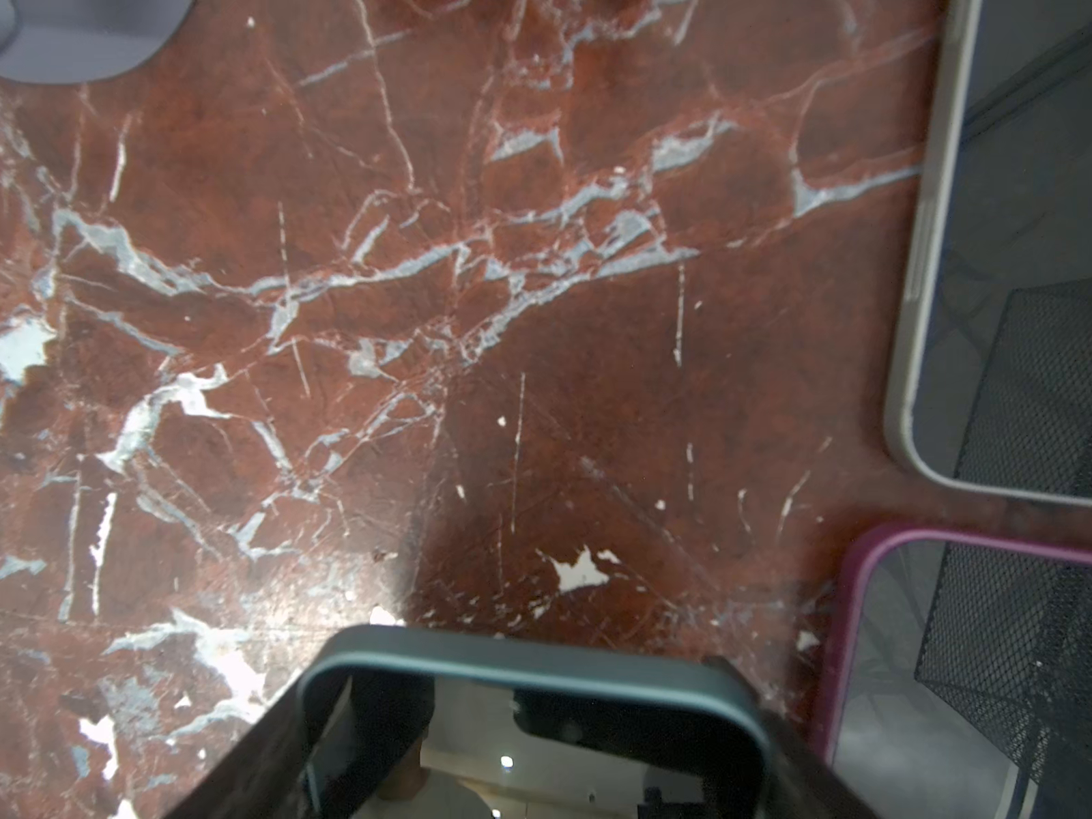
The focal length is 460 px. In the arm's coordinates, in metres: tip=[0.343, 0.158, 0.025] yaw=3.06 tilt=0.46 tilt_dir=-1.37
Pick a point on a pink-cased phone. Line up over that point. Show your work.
Pink-cased phone: pixel (1011, 673)
Spot straight below the gripper: (518, 636)
Gap right in the image ~ 0.098 m
Gap up in the image ~ 0.003 m
Image right, in the arm's axes = (cos(yaw), sin(yaw)) = (cos(3.06), sin(3.06)) = (-0.997, 0.082)
Image up, in the arm's axes = (-sin(yaw), cos(yaw)) = (-0.082, -0.997)
Move = gap right * image right + gap up * image up = 0.098 * (-0.997, 0.082) + 0.003 * (-0.082, -0.997) = (-0.098, 0.005) m
New position = tip + move = (0.343, 0.158) + (-0.098, 0.005) = (0.245, 0.163) m
Length of the move = sqrt((-0.098)**2 + 0.005**2) = 0.098 m
Already lined up (within 0.02 m)? 0.098 >= 0.02, so no
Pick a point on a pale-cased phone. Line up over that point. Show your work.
Pale-cased phone: pixel (1045, 248)
Spot straight below the gripper: (518, 636)
Gap right in the image ~ 0.101 m
Gap up in the image ~ 0.079 m
Image right, in the arm's axes = (cos(yaw), sin(yaw)) = (cos(3.06), sin(3.06)) = (-0.997, 0.082)
Image up, in the arm's axes = (-sin(yaw), cos(yaw)) = (-0.082, -0.997)
Move = gap right * image right + gap up * image up = 0.101 * (-0.997, 0.082) + 0.079 * (-0.082, -0.997) = (-0.107, -0.070) m
New position = tip + move = (0.343, 0.158) + (-0.107, -0.070) = (0.236, 0.088) m
Length of the move = sqrt((-0.107)**2 + (-0.070)**2) = 0.128 m
Already lined up (within 0.02 m)? 0.128 >= 0.02, so no
